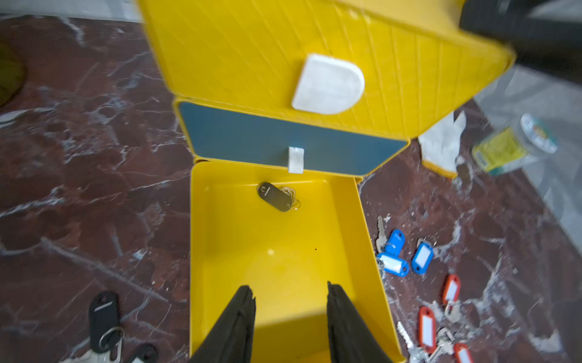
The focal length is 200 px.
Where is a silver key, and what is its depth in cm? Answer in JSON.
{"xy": [380, 241], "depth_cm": 30.0}
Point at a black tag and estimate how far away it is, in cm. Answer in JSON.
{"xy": [104, 312], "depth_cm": 19.6}
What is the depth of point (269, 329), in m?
0.223
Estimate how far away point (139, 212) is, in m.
0.237
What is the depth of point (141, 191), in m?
0.246
